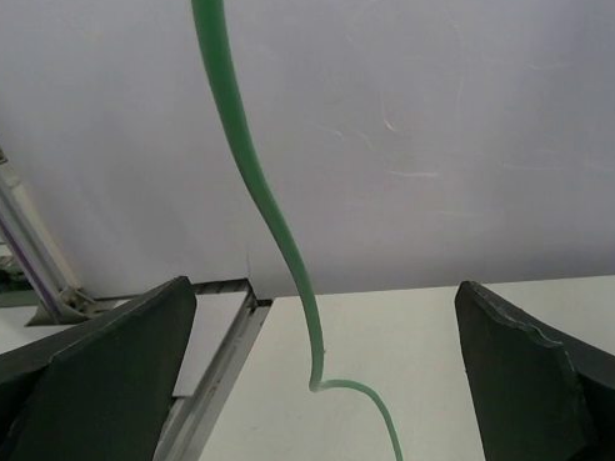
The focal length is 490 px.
- How far off is the surface at (403, 444) from whoever took this picture?
- 425 millimeters.
- Does the surface at (190, 209) or the surface at (18, 355) sit farther from the camera?
- The surface at (190, 209).
- is the surface at (65, 295) closer than 300 millimeters to the camera
Answer yes or no.
- No.
- Which is the closer of the two, the surface at (283, 407) or the surface at (285, 184)?
- The surface at (283, 407).
- Camera distance of the surface at (321, 26)?
- 513 millimeters.
